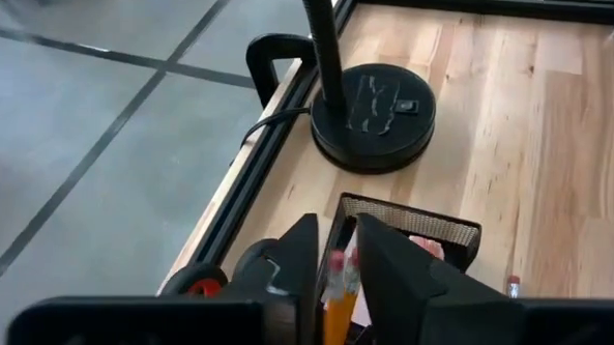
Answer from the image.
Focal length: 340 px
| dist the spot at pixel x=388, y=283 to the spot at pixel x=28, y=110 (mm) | 2518 |
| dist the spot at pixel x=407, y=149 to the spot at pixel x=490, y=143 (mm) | 87 |
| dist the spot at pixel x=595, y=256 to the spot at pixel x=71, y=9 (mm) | 3259 |
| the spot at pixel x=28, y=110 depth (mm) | 1951 |
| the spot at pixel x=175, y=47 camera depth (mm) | 2036 |
